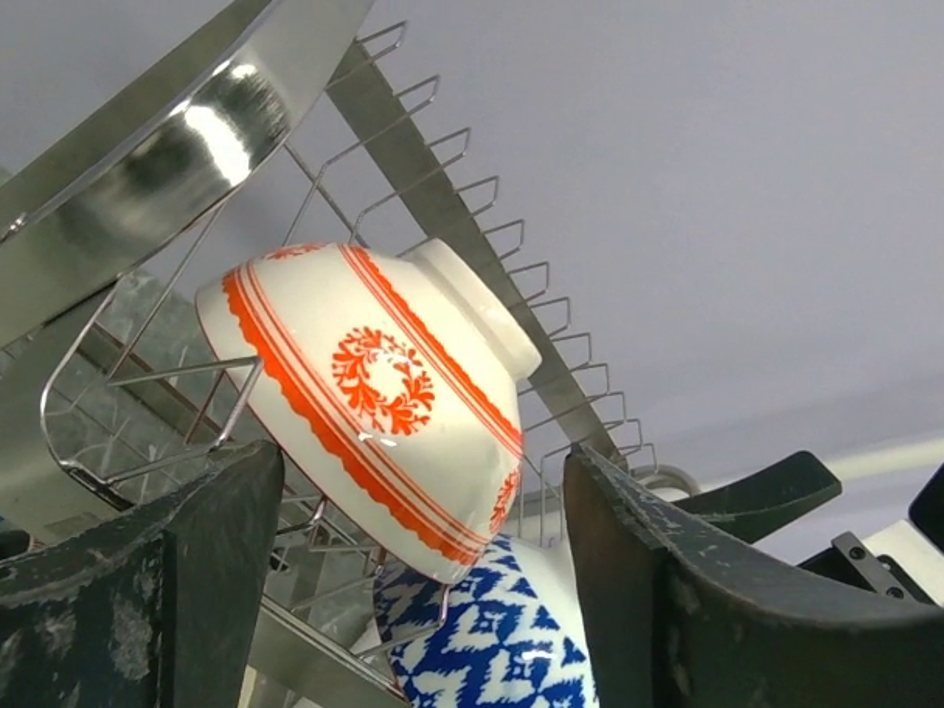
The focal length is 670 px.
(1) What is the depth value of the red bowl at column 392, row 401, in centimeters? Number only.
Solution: 16
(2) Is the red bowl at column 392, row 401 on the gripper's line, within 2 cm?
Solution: yes
